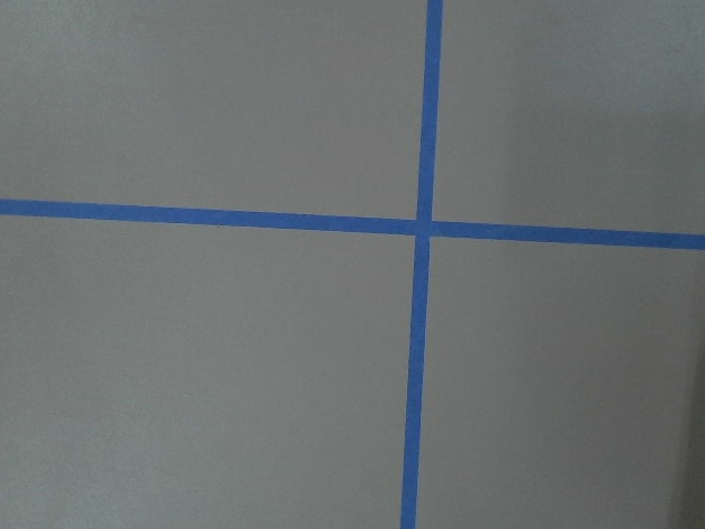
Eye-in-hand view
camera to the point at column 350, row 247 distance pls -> 13.4 in.
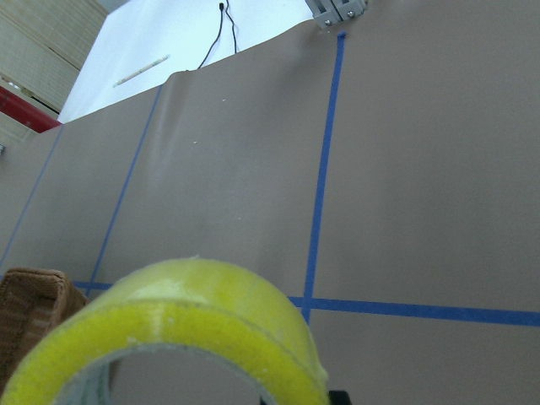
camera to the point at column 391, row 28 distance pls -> 18.8 in.
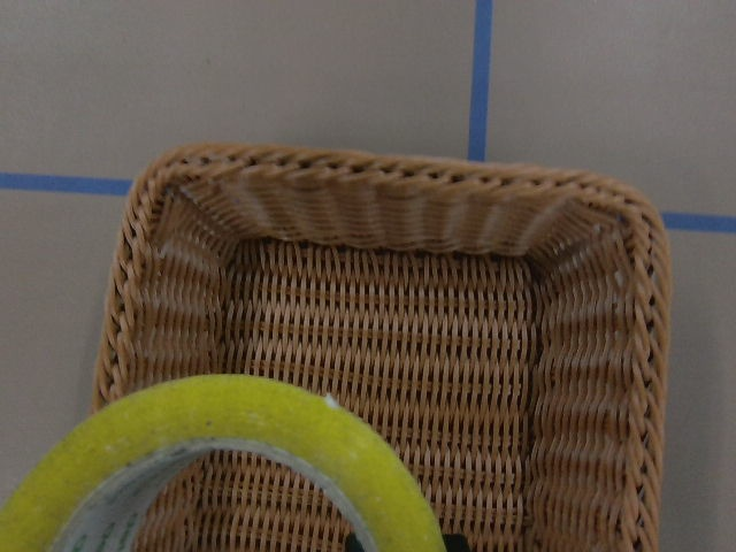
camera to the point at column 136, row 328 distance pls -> 9.7 in.
